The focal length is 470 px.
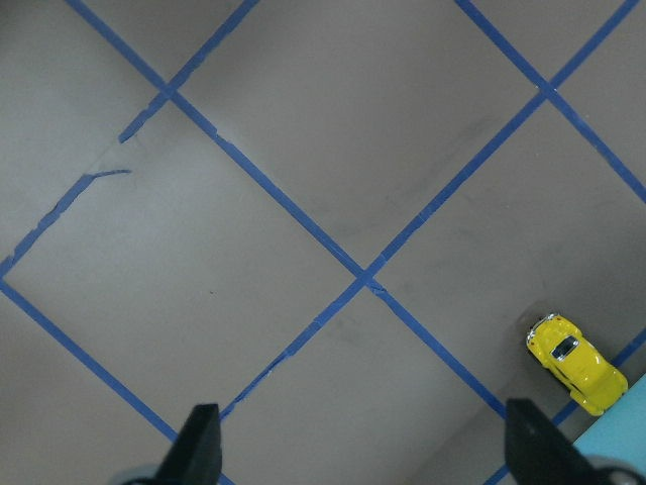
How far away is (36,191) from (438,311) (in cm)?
39.1

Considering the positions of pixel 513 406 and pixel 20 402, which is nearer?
pixel 513 406

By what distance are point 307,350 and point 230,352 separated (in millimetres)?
73

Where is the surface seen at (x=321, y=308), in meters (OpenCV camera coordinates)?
(-0.003, 0.063, 0.447)

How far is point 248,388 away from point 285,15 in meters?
0.347

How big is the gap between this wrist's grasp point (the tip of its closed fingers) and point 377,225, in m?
0.291

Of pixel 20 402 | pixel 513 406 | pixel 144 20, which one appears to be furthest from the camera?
pixel 20 402

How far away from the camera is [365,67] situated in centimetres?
42.4

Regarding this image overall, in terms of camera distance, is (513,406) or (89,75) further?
(89,75)

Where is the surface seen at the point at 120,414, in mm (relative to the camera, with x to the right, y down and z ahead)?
(-198, 167, 454)

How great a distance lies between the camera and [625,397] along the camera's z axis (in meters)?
0.459

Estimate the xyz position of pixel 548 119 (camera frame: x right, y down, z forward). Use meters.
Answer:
(0.206, -0.113, 0.432)

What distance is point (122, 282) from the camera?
1.446ft

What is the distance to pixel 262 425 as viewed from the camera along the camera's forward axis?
458mm

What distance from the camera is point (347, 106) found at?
0.428m

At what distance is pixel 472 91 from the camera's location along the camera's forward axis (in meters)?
0.428

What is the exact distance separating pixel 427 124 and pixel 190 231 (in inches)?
9.46

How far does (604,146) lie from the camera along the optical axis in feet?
1.427

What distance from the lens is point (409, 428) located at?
461 mm

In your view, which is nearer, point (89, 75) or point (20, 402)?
point (89, 75)

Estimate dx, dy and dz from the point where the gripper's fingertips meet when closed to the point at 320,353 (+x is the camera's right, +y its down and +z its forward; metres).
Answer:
(-0.016, 0.048, 0.291)

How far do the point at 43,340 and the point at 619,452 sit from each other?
56.9 cm

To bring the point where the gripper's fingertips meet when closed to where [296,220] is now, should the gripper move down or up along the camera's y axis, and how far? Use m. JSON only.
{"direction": "up", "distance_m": 0.078}

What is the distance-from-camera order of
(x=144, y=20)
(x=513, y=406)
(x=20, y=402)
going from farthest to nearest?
(x=20, y=402)
(x=144, y=20)
(x=513, y=406)

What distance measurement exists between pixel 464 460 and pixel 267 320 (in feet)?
0.789

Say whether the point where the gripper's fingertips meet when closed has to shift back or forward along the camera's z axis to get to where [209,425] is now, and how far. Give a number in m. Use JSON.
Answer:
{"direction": "back", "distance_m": 0.028}

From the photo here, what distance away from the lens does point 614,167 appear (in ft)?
1.435
